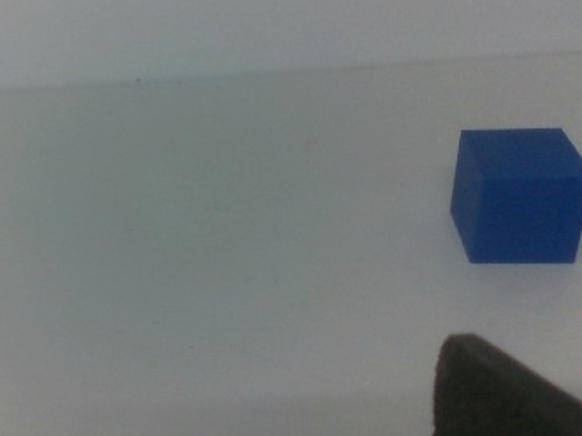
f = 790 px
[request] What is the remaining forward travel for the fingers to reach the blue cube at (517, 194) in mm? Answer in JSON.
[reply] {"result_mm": 257}
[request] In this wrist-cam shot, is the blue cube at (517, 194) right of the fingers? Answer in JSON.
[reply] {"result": true}
